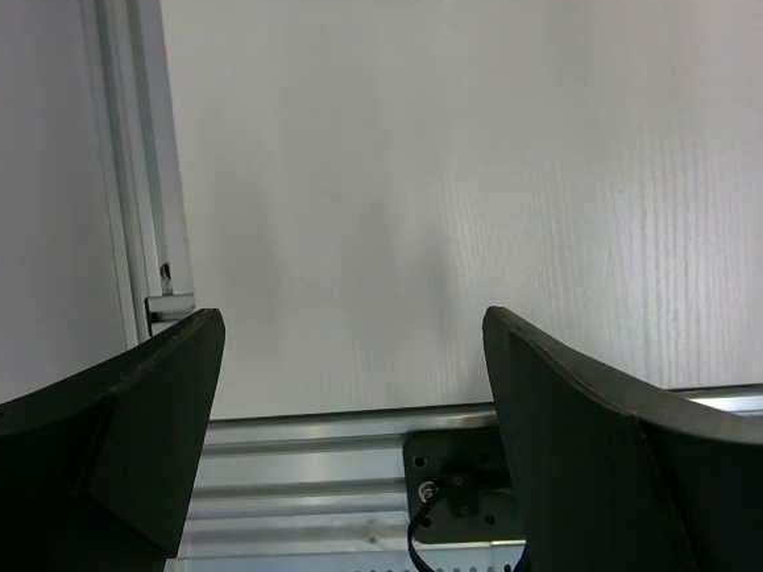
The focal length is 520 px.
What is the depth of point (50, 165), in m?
0.33
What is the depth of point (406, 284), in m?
0.33
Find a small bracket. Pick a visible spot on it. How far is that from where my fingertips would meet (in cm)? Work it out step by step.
Where the fingertips would meet: at (351, 322), depth ≈ 14.9 cm
Small bracket: at (463, 460), depth ≈ 32.5 cm
Ahead = object depth - fingertip depth = 32.5 - 14.9 = 17.6 cm
Right of the fingertips ≈ 7.2 cm
Down from the fingertips ≈ 11.0 cm
Straight-line distance = sqrt(ahead^2 + right^2 + down^2) = sqrt(17.6^2 + 7.2^2 + 11.0^2) = 22.0 cm
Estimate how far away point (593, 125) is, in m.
0.31
